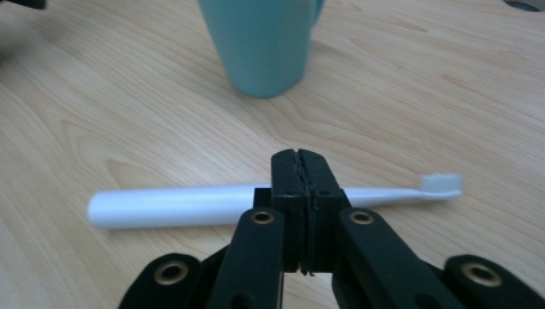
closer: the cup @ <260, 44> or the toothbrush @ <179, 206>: toothbrush
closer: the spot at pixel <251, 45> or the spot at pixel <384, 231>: spot at pixel <384, 231>
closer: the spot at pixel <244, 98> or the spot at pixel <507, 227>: spot at pixel <507, 227>
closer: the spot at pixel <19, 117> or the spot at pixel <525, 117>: spot at pixel <525, 117>
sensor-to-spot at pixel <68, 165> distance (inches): 8.6
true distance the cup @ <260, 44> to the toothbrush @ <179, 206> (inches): 4.9
